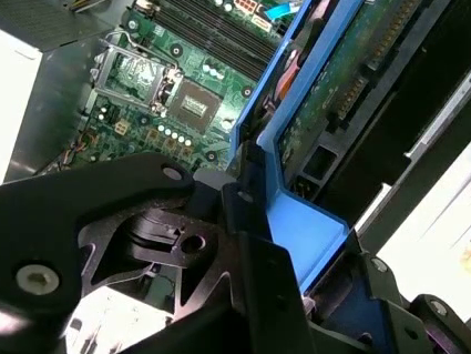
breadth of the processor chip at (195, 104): 41 millimeters
